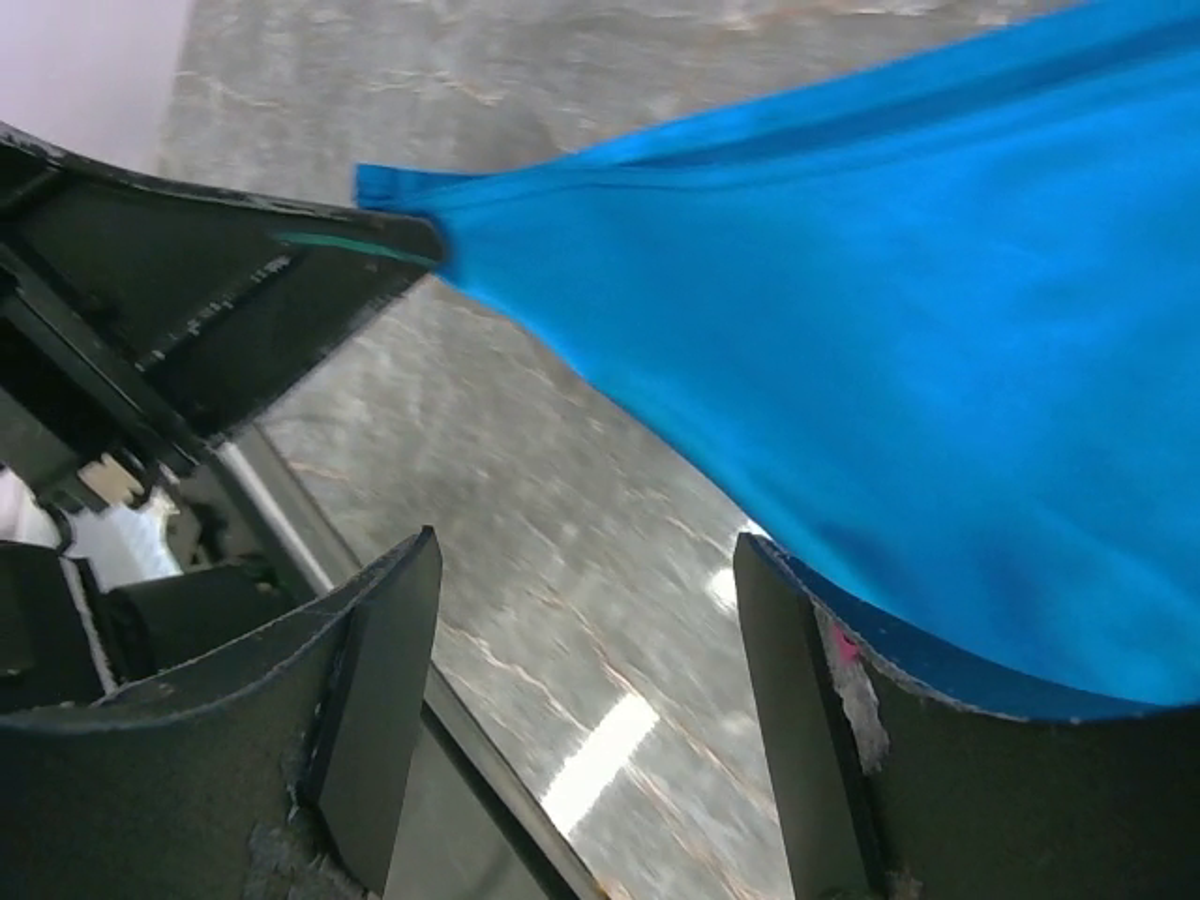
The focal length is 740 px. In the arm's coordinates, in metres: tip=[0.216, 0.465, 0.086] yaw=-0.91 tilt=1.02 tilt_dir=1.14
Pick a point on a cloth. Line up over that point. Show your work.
Cloth: at (893, 291)
Where the gripper would land: (740, 523)
Gap right in the picture ≈ 0.042 m
Gap up in the picture ≈ 0.059 m
Picture right, in the arm's axes = (cos(yaw), sin(yaw)) = (cos(-0.91), sin(-0.91)) = (0.614, -0.790)
Picture up, in the arm's axes = (-sin(yaw), cos(yaw)) = (0.790, 0.614)
Move = gap right × picture right + gap up × picture up = 0.042 × (0.614, -0.790) + 0.059 × (0.790, 0.614) = (0.072, 0.003) m
Goal = tip + move = (0.216, 0.465) + (0.072, 0.003) = (0.288, 0.468) m
Length of the move = √(0.072² + 0.003²) = 0.072 m
Lined up before the move (within 0.02 m)? 0.072 ≥ 0.02, so no
